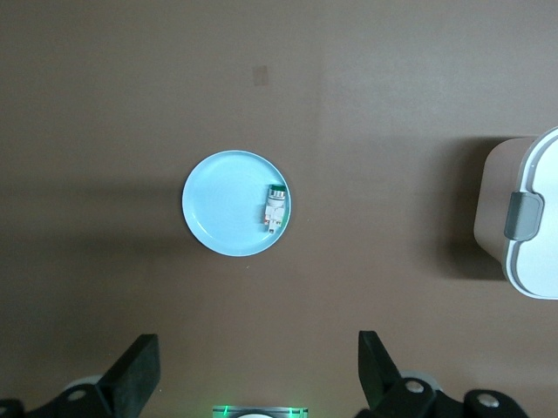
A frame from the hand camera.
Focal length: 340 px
Say the depth of the blue plate.
58.3 cm

Determine the physical width of the blue plate.
18.6 cm

